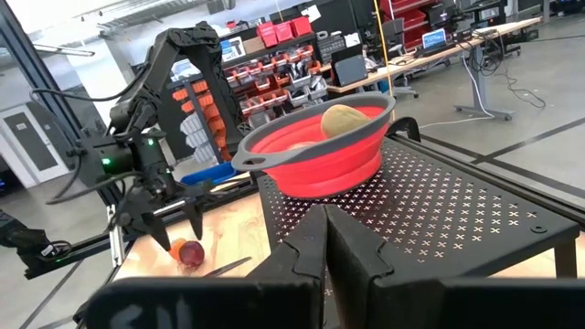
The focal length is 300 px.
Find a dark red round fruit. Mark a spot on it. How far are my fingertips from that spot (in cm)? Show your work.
Where the fingertips would meet: pixel (322, 216), depth ≈ 10.9 cm
Dark red round fruit: pixel (192, 252), depth ≈ 54.7 cm
Forward = object depth - fingertip depth = 54.7 - 10.9 = 43.8 cm
Right of the fingertips ≈ -19.9 cm
Down from the fingertips ≈ 14.3 cm
Distance = √(forward² + right² + down²) = √(43.8² + (-19.9)² + 14.3²) = 50.2 cm
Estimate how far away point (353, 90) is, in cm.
239.6
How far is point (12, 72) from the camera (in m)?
4.36
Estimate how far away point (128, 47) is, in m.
4.82
